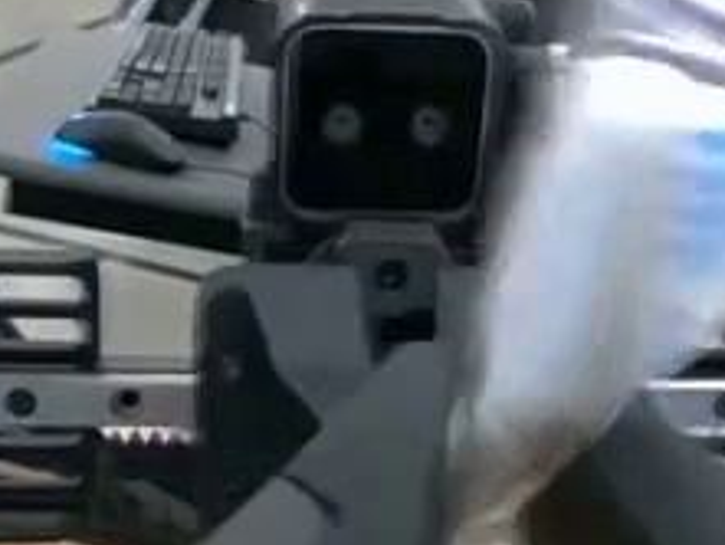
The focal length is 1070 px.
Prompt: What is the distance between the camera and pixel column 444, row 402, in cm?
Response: Around 9.0 cm.

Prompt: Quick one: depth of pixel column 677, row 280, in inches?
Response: Maybe 3.6 in.

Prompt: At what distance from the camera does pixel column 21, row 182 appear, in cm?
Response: About 92.8 cm.

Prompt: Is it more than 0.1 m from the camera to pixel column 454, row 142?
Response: Yes

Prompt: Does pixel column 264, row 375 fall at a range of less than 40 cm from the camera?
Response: Yes

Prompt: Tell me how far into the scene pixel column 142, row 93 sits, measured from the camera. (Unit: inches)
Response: 43.6 in or so.

